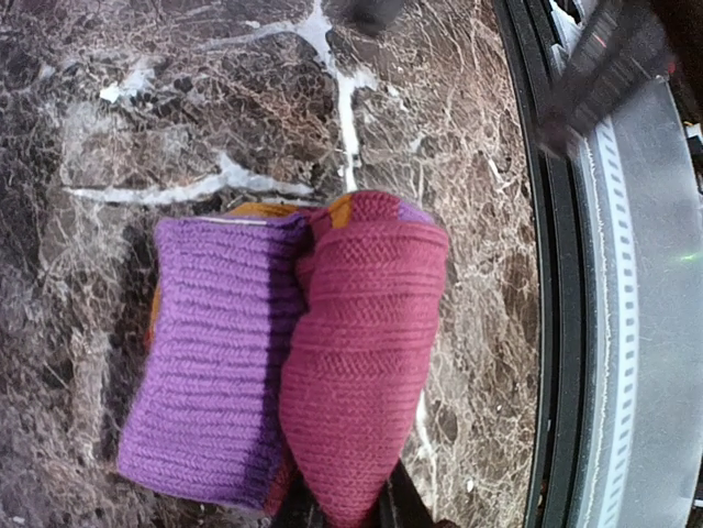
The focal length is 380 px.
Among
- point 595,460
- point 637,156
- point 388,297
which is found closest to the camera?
point 388,297

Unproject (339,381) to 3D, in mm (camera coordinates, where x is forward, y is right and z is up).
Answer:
(70, -1, -22)

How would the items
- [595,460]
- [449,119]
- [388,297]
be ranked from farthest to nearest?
[595,460] → [449,119] → [388,297]

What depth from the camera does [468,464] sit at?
128 mm

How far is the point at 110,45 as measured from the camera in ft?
0.290

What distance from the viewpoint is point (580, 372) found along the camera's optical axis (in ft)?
0.551

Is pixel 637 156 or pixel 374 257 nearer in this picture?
pixel 374 257

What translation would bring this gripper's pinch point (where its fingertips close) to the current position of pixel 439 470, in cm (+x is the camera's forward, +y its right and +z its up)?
(3.1, 3.3, -2.3)

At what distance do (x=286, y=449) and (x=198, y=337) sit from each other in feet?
0.109

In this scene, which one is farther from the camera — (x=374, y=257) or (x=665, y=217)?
(x=665, y=217)

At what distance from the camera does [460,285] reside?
0.134 metres

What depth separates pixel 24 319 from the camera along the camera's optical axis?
0.072 meters

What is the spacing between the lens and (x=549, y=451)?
0.152 m

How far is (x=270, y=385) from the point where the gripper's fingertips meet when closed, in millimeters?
33

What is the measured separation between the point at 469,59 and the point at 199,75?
12.8 cm

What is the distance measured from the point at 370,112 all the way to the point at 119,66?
0.086 metres

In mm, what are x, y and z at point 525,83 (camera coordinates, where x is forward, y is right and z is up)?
(179, 103, 103)

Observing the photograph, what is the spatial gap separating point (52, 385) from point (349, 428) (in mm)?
76

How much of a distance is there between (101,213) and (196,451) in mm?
64

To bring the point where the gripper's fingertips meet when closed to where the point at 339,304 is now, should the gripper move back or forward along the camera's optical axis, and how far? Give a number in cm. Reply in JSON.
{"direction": "back", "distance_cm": 1.9}

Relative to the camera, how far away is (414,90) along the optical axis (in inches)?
5.43

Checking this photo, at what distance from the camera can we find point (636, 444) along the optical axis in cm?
19.6

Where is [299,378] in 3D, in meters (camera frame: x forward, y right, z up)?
(0.073, -0.009, -0.023)

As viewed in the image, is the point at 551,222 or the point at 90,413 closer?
the point at 90,413

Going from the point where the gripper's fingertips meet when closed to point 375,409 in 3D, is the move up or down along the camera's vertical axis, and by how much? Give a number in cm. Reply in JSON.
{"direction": "up", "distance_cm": 2.4}

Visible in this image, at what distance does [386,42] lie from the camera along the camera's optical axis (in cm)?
13.6
